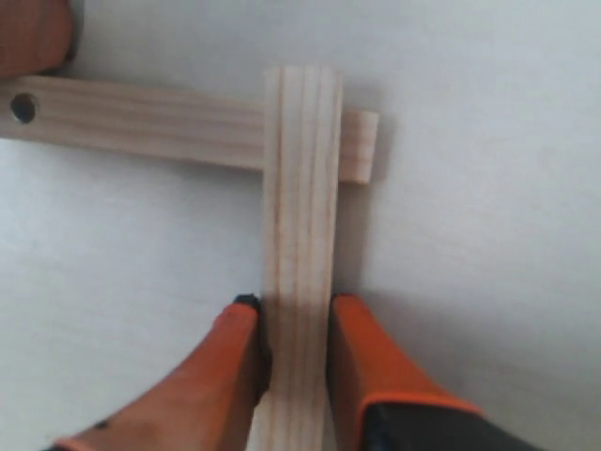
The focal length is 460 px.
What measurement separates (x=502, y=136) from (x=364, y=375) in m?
0.07

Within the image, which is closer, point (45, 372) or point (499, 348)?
point (499, 348)

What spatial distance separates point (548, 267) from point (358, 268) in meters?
0.04

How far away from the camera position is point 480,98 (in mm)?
111

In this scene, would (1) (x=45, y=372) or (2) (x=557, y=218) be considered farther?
(1) (x=45, y=372)

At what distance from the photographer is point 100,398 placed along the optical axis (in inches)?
5.44

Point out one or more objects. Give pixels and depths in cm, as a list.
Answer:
- crosswise stick (142, 117): 10.8 cm
- gripped stick (300, 187): 10.1 cm

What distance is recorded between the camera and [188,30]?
4.78 inches

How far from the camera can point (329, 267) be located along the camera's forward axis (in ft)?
0.34

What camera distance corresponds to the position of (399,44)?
0.371ft

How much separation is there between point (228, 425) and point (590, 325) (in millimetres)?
92

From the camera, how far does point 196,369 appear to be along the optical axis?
0.08m

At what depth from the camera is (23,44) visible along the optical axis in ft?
0.36

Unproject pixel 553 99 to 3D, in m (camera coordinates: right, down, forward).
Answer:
(0.059, -0.025, 0.108)

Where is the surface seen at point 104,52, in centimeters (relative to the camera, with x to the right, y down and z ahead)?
(-5.3, -4.1, 12.6)

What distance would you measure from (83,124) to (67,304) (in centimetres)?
5.8

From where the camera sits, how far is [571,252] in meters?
0.11
